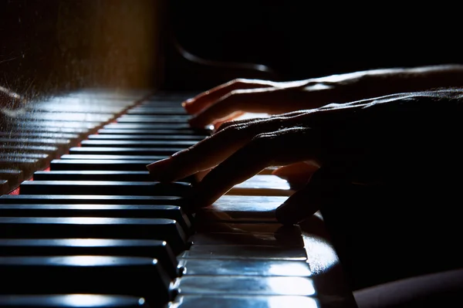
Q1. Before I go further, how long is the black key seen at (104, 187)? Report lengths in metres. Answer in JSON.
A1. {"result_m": 0.093}

